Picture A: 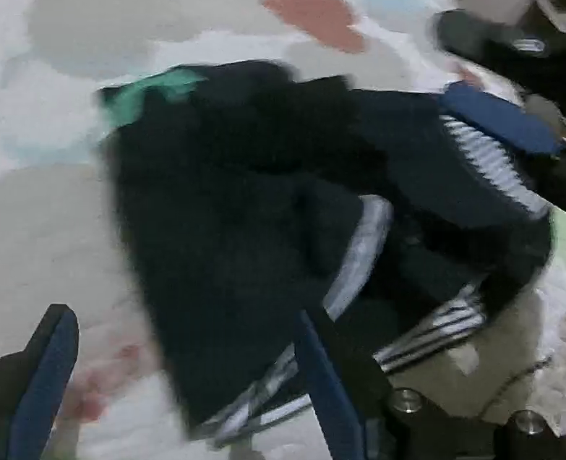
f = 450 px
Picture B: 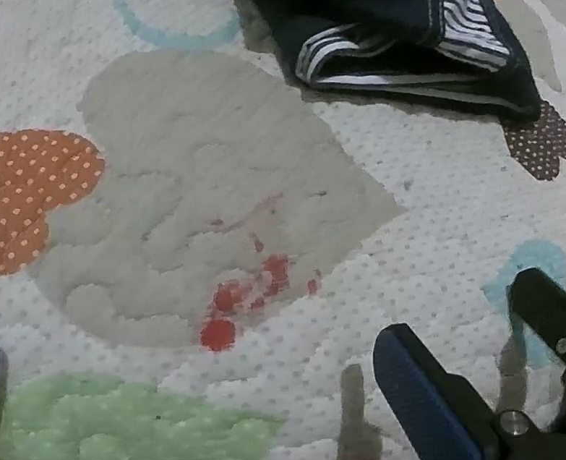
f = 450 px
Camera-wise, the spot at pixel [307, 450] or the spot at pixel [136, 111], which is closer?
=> spot at pixel [307, 450]
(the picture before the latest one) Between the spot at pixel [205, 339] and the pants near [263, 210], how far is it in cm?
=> 5.9
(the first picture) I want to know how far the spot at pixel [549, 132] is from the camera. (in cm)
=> 18.1
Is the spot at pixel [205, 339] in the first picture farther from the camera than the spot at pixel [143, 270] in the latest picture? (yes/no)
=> Yes.
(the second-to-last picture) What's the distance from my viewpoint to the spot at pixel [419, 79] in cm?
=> 35.9
